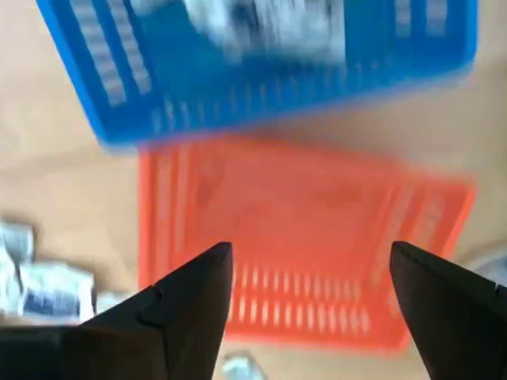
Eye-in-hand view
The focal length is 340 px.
**Would you say the blue bin at pixel (x=256, y=26) is to the right of my fingertips?**
no

**Work out the camera-relative left/right, up/down and forward/back move that takes the orange bin at pixel (x=307, y=226) to the spot where the blue bin at pixel (x=256, y=26) is. I need it in cm. Positive means right and up and forward.**
[-2.9, 9.9, -5.9]

